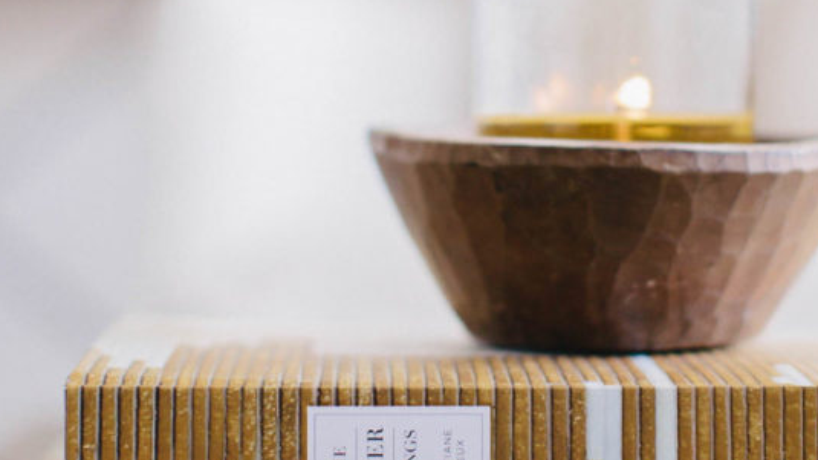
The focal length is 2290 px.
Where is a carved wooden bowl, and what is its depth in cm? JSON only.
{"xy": [616, 233], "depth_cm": 51.6}
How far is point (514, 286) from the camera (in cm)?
53.0
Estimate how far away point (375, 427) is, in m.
0.49
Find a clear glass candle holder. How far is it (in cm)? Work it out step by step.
Position in the image: (612, 37)
Edges: (473, 31), (751, 45)
Size in pixels = √((751 - 473)² + (45 - 31)²) = 278 px
Physical size ≈ 6.8 cm
Depth = focal length × physical size / size in pixels = 2290 × 6.8 / 278 = 56.0 cm
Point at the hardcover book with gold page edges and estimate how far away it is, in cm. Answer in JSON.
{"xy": [512, 443], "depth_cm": 49.4}
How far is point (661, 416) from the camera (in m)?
0.50
